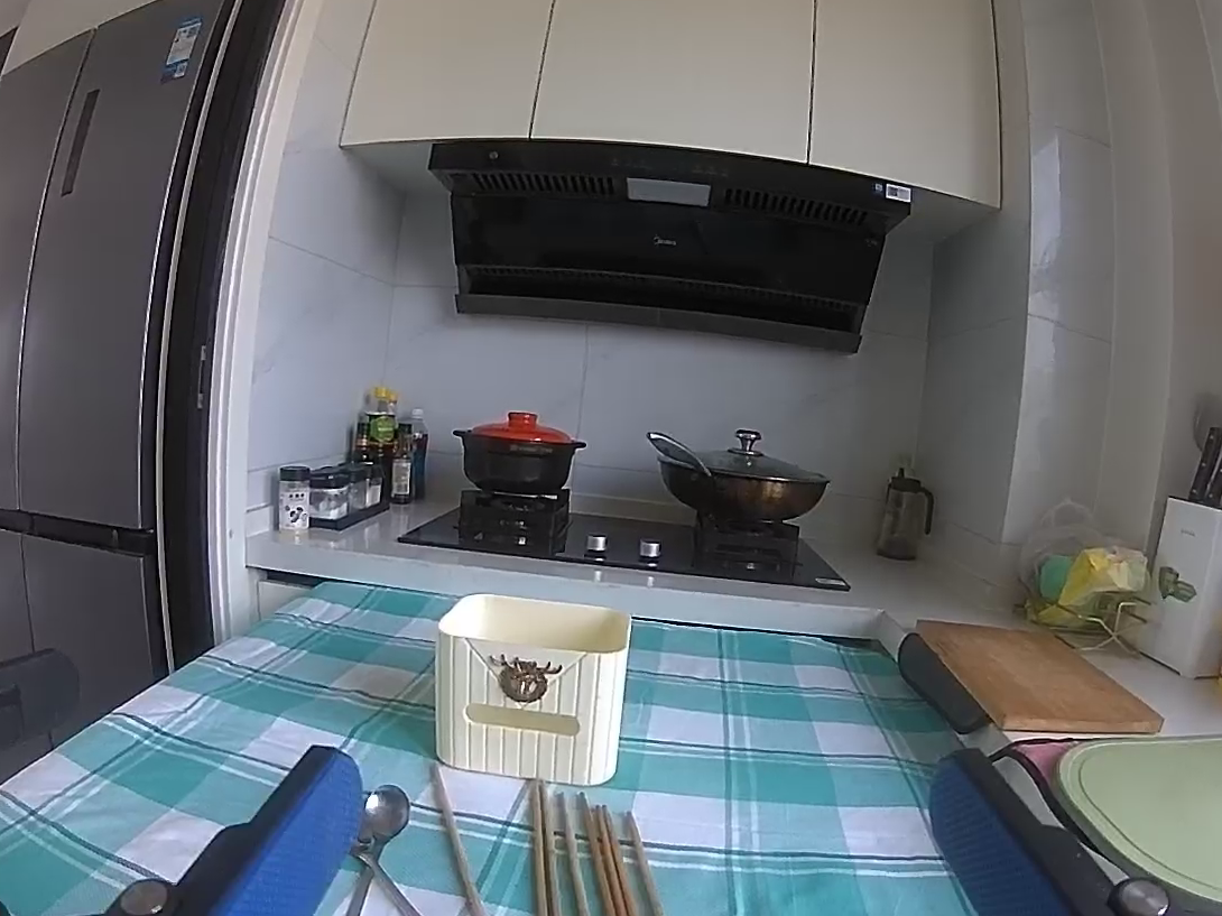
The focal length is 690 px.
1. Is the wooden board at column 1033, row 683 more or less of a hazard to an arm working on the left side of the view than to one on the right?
less
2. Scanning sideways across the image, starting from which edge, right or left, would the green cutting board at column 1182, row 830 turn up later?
left
